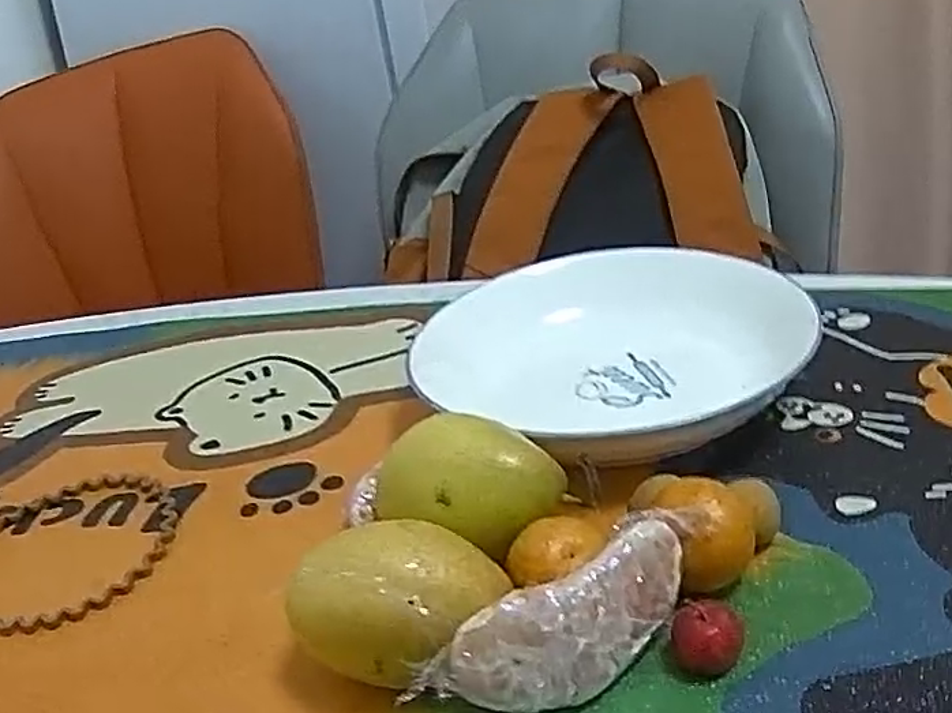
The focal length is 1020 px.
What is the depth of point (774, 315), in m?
0.529
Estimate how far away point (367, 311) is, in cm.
66.8
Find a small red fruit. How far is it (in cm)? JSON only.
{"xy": [705, 634], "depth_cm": 35.4}
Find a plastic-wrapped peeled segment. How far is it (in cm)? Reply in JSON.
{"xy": [565, 634], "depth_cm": 34.3}
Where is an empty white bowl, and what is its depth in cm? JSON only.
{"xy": [611, 361], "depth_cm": 55.3}
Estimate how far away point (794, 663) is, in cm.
36.1
